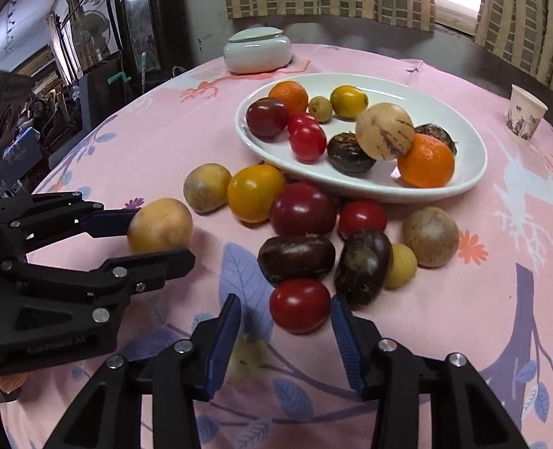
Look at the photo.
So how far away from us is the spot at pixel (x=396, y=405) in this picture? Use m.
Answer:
about 0.046 meters
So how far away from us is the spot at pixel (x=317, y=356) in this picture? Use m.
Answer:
about 0.114 meters
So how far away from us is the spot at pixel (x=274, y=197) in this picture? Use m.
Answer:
about 0.158 meters
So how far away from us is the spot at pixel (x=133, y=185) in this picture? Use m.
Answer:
about 0.226 meters
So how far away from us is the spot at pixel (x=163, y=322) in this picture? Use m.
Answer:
about 0.135 meters
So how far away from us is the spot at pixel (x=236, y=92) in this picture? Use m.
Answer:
about 0.336 meters
